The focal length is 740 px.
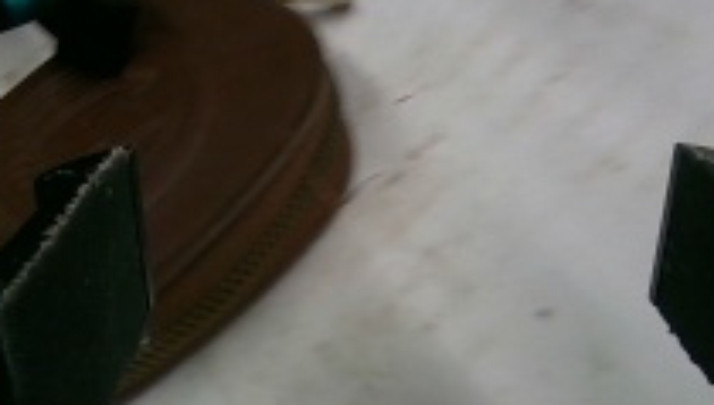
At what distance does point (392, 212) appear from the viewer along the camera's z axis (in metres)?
0.160

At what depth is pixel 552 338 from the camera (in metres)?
0.134

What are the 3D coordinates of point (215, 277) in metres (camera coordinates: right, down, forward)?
(-0.028, 0.015, 0.144)

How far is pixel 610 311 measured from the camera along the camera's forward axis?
0.440 feet

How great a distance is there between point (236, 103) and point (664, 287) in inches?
3.63

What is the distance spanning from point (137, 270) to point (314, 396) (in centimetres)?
5.4

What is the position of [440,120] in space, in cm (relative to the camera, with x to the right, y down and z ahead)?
(1.9, -1.8, 17.0)

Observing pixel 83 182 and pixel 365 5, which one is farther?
pixel 365 5

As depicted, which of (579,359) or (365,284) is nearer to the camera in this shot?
(579,359)

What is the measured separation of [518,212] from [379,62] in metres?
0.057

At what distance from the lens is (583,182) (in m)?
0.150

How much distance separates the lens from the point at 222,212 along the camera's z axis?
5.64 inches

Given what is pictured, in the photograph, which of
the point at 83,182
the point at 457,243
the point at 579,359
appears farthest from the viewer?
the point at 457,243

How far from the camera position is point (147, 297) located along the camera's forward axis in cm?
10.5

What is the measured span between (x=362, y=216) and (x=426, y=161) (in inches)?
0.74

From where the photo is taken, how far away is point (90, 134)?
0.565 ft

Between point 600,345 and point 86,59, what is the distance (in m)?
0.131

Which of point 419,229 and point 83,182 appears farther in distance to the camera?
point 419,229

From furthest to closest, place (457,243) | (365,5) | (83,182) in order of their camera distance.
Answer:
(365,5) → (457,243) → (83,182)

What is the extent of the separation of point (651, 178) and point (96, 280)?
107 millimetres

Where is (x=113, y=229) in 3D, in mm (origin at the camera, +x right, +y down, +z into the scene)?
(-31, 4, 93)

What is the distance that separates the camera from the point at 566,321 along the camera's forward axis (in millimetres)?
136

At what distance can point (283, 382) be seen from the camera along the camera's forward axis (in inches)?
5.71
